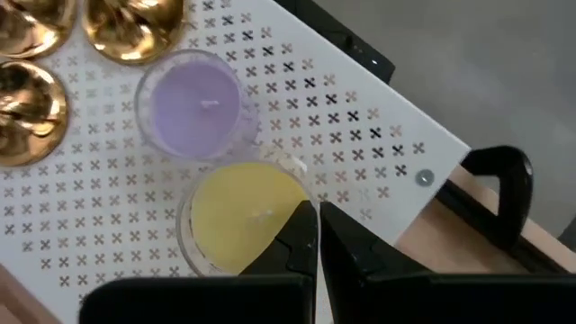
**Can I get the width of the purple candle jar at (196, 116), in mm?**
53 millimetres

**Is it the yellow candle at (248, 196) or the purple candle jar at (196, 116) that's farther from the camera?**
the purple candle jar

